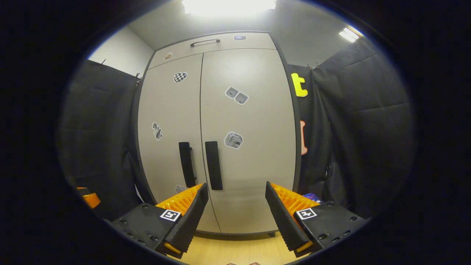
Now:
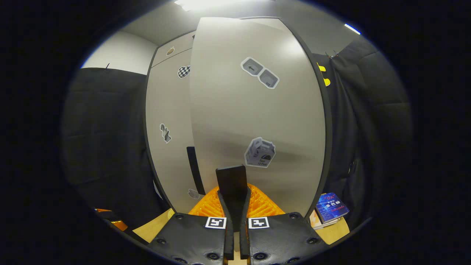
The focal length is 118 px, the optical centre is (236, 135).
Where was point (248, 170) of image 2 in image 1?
[222, 151]
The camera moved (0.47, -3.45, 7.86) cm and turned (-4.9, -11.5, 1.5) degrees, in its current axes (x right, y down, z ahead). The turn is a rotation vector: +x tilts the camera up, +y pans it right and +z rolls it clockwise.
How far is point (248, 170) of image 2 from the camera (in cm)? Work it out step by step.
In image 1: (222, 151)
Lens distortion: too large to triangulate
Depth by eye ≈ 14.7 cm
